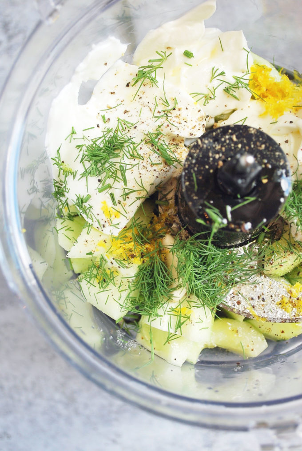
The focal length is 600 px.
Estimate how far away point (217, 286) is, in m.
0.257
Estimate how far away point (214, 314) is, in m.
0.262
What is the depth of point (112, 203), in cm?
24.8
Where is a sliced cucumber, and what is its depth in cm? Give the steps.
Pixel: (184, 320)
Edges: (143, 315), (212, 326)
Apparent size = √((212 − 143)² + (326 − 315)²) = 70 px
Real size ≈ 3.0 cm
Depth = focal length × real size / apparent size = 600 × 3.0 / 70 = 25.7 cm
